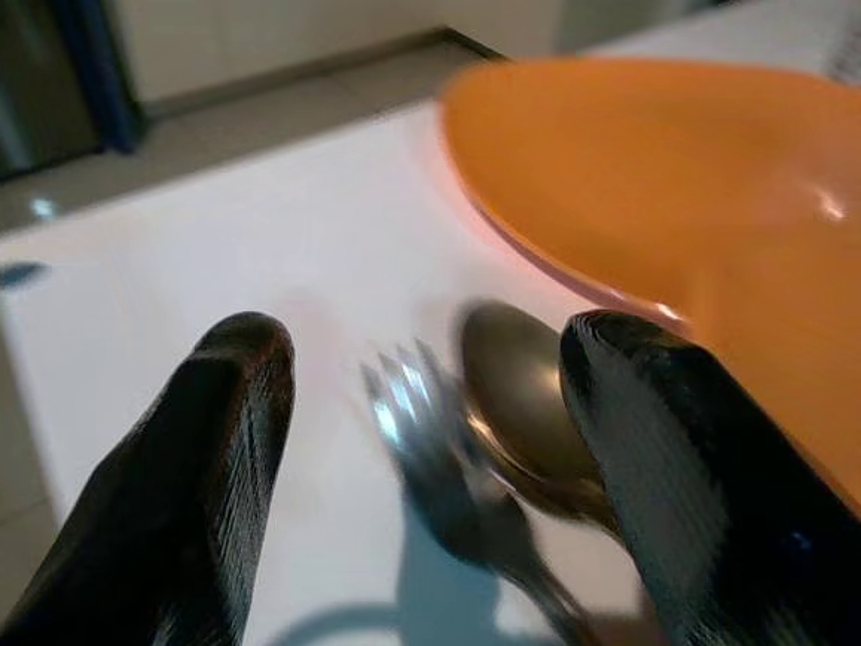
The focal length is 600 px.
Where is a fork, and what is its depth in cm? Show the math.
Location: (469, 511)
Edge pixels: (433, 534), (508, 491)
Span in pixels = √((508 - 433)² + (534 - 491)²) = 86 px
Actual span ≈ 2.4 cm
Distance = focal length × actual span / span in pixels = 600 × 2.4 / 86 = 16.7 cm
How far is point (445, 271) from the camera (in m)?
0.232
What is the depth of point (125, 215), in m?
0.257
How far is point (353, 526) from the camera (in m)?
0.161
